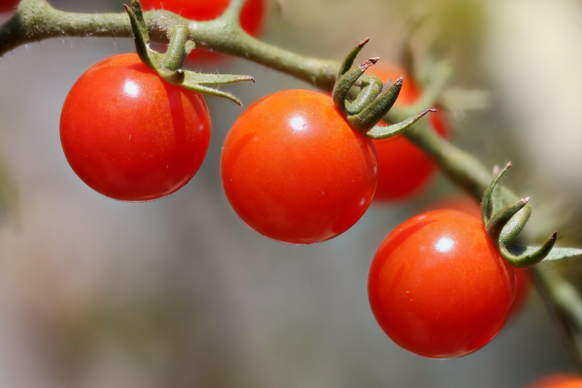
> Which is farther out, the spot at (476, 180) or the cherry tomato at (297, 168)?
spot at (476, 180)
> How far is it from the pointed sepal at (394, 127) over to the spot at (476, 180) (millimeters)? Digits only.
29
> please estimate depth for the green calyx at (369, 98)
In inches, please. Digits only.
5
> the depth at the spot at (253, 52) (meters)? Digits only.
0.13
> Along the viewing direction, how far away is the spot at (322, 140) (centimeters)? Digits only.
11
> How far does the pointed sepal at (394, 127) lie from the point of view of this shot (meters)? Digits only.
0.11
